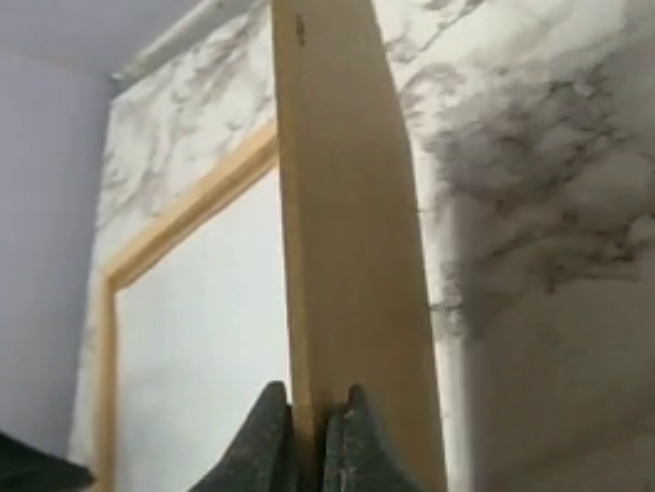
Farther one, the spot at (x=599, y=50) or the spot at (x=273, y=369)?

spot at (x=273, y=369)

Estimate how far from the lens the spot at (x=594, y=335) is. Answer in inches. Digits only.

14.4

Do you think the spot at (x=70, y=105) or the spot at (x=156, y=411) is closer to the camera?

spot at (x=156, y=411)

